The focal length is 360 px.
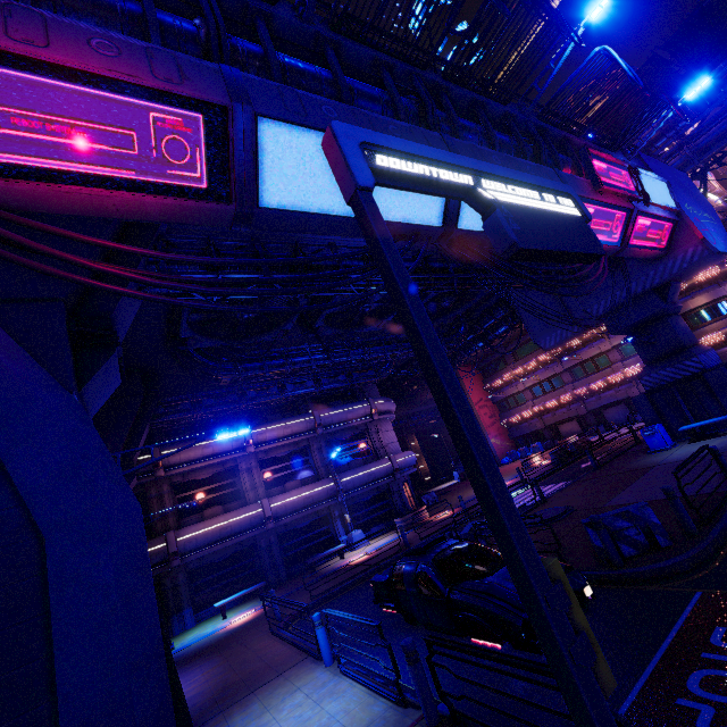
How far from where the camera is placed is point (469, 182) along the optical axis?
5070mm

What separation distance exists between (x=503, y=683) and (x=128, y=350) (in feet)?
59.0

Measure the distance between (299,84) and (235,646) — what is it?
16482 mm

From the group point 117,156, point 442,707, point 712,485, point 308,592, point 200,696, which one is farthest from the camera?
point 308,592

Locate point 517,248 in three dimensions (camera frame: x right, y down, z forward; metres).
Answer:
(2.05, -1.53, 4.84)

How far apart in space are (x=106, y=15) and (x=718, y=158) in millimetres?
32208

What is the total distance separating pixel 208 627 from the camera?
667 inches

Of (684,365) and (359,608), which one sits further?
(684,365)

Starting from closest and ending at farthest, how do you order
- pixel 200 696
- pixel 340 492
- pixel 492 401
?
pixel 200 696 < pixel 340 492 < pixel 492 401

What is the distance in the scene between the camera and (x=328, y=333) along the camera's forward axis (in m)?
19.8

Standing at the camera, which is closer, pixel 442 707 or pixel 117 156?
pixel 117 156

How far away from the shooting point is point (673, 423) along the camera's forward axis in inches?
721

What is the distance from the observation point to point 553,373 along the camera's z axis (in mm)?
38625

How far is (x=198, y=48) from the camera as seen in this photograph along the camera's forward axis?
6133mm

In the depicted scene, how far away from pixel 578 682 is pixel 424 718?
178 inches

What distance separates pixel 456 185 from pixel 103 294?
7.17 m

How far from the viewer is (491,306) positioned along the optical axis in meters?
28.0

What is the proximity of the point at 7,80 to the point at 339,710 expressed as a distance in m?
10.6

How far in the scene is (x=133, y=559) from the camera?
4.04 metres

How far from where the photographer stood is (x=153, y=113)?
5.14 m

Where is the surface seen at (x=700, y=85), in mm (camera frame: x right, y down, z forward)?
(13015, -10733, 14047)

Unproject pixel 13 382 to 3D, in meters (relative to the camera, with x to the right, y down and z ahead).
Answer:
(-3.95, 0.21, 4.09)

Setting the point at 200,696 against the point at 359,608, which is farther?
the point at 359,608
